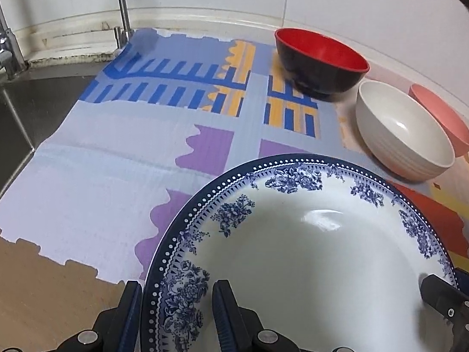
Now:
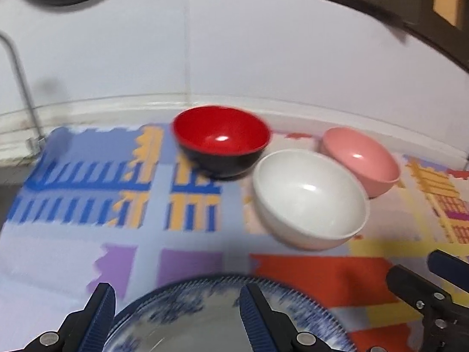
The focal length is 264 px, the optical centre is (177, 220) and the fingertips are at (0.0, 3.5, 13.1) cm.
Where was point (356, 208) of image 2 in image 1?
[443, 152]
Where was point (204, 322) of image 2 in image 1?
[321, 203]
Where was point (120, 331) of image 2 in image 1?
[230, 191]
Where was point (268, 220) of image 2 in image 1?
[368, 137]
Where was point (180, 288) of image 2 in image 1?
[297, 162]
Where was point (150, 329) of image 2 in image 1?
[267, 194]
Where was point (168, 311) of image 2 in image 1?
[286, 181]
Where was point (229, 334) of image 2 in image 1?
[344, 223]
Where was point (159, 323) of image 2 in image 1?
[277, 190]
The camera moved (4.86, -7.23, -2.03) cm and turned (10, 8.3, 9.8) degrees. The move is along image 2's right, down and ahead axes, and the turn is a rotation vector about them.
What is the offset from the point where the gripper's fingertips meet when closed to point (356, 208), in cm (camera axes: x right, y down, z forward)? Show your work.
Same point in image 1: (443, 152)
Lens distortion: too large to triangulate
Depth by eye: about 23.7 cm
Right of the camera: about 19.3 cm
Down from the camera: about -1.3 cm
Offset = (right, down, depth) - fingertips = (19.3, -1.3, 23.7) - (0.0, 3.5, 13.1) = (19.3, -4.8, 10.6) cm
Between the fingers? no
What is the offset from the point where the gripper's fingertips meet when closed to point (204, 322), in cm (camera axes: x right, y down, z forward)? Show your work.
Same point in image 1: (321, 203)
Lens distortion: too large to triangulate
Depth by eye: about 19.2 cm
Right of the camera: about 2.1 cm
Down from the camera: about 7.8 cm
Offset = (right, down, depth) - fingertips = (2.1, 7.8, 19.2) - (0.0, 3.5, 13.1) = (2.1, 4.3, 6.1) cm
Between the fingers? no
